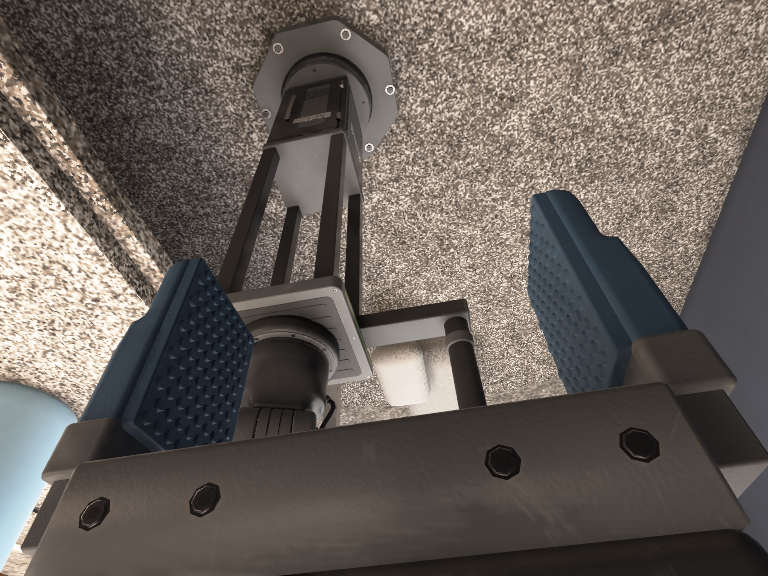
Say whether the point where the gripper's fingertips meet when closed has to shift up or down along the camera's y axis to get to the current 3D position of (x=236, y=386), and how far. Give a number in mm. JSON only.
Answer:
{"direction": "down", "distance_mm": 32}

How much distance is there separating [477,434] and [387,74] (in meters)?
1.244

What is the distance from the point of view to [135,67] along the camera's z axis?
1169 mm

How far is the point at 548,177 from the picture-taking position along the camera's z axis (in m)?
1.440

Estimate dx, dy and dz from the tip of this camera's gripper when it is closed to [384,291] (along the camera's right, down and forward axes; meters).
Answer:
(0.005, 0.018, 1.639)

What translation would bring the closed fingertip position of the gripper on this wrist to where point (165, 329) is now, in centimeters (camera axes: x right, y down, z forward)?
(-4.9, 1.3, -2.7)

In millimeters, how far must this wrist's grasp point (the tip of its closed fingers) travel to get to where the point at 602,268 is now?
63

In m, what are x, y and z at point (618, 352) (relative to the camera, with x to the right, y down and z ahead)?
(0.041, 0.011, 0.076)

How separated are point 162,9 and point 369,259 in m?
0.952

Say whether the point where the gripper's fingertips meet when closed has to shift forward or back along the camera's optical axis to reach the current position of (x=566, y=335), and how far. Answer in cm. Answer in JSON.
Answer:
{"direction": "back", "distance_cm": 3.0}

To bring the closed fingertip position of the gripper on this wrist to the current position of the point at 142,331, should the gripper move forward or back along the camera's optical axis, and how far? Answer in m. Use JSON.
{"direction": "back", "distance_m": 0.027}

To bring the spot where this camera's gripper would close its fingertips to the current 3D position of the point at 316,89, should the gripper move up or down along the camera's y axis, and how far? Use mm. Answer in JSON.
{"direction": "up", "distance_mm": 464}

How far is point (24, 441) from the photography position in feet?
2.525

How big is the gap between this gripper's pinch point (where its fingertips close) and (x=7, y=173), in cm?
62.0

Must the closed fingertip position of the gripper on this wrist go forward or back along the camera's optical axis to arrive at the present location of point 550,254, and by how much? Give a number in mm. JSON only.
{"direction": "back", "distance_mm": 26}

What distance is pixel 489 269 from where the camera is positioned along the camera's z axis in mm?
1709

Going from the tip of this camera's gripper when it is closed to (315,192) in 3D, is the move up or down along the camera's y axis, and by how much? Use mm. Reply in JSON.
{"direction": "up", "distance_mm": 199}

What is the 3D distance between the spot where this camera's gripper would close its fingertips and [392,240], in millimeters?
1474

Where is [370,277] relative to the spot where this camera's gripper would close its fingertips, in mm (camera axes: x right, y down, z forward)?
(-50, -38, 1584)

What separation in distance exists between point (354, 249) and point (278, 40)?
2.176ft
